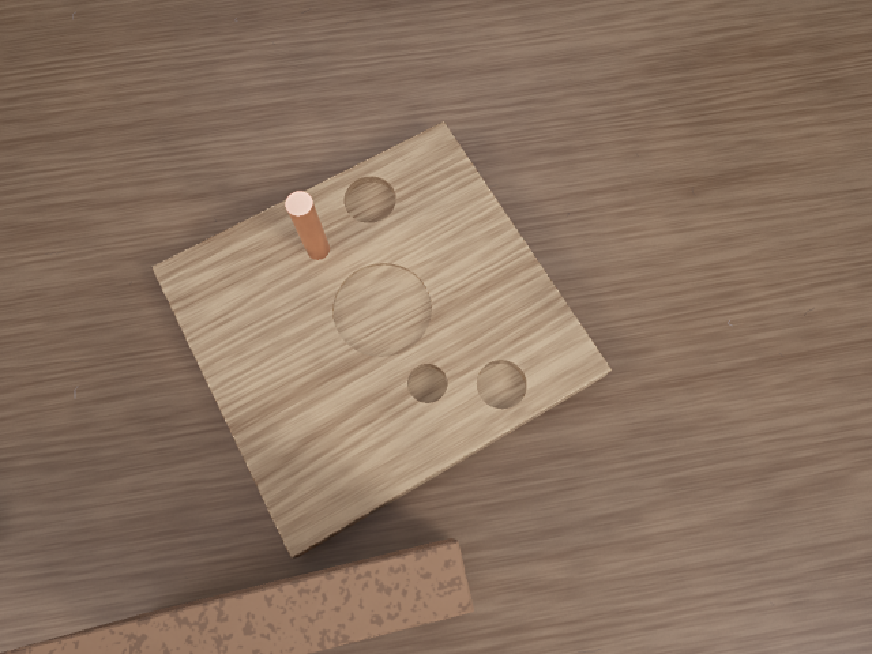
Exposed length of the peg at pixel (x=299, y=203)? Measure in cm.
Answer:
5 centimetres
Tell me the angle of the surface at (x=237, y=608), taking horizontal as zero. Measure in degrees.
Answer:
0 degrees
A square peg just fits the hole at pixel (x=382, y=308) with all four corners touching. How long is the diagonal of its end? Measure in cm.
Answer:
5 centimetres
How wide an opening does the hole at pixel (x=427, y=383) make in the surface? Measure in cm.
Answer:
2 centimetres
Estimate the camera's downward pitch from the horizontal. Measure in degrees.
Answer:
73 degrees
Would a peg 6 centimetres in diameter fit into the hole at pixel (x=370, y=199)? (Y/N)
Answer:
N
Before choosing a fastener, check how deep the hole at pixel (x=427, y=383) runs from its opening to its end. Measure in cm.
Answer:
1 centimetre
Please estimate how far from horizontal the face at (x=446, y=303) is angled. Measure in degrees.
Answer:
0 degrees
